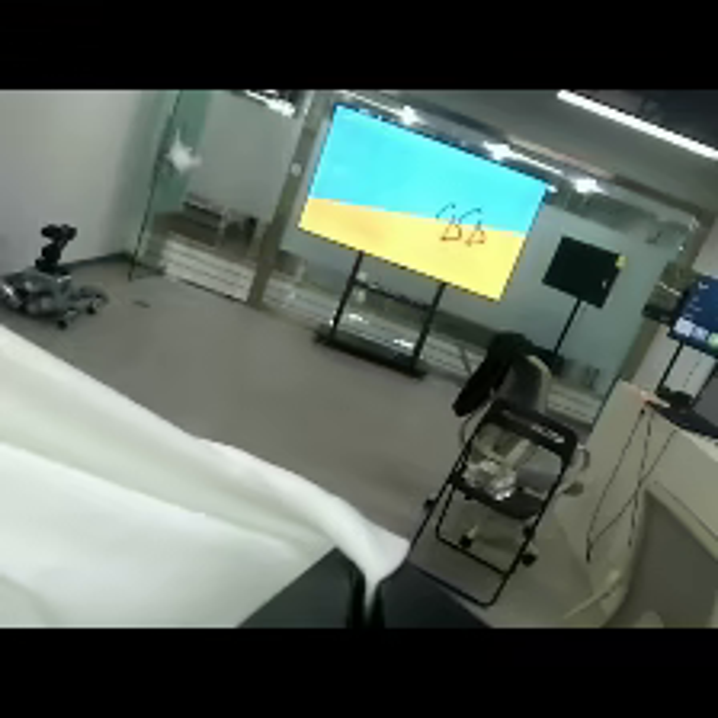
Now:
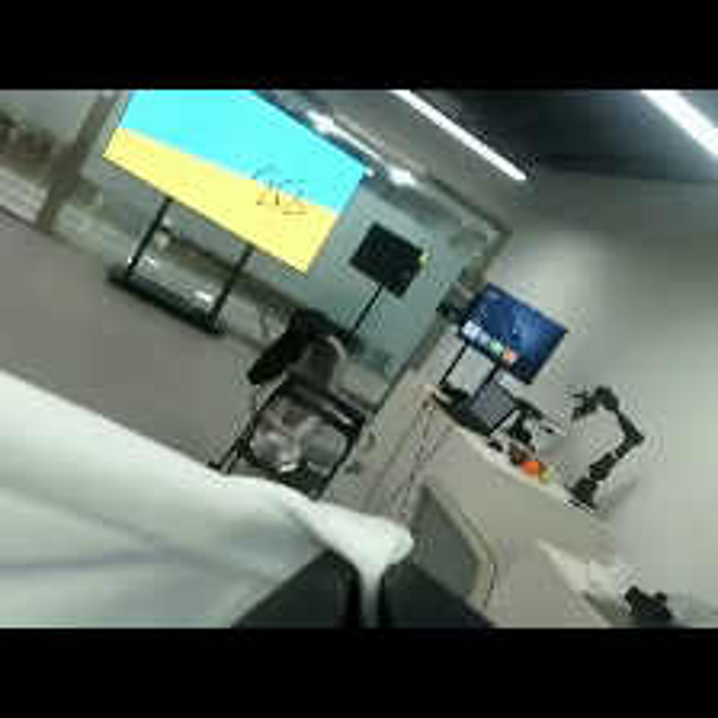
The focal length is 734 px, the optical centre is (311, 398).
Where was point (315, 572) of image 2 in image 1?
on the gripper
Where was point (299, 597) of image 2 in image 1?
on the gripper
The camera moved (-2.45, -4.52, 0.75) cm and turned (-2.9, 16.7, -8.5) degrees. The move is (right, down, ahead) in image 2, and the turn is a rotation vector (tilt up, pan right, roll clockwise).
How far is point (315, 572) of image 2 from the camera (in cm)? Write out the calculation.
Match in image 1: it moves with the camera, so can't triangulate
Depth by eye ≈ 13.9 cm
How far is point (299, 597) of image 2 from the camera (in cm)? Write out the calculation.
Match in image 1: it moves with the camera, so can't triangulate
Depth by eye ≈ 12.4 cm
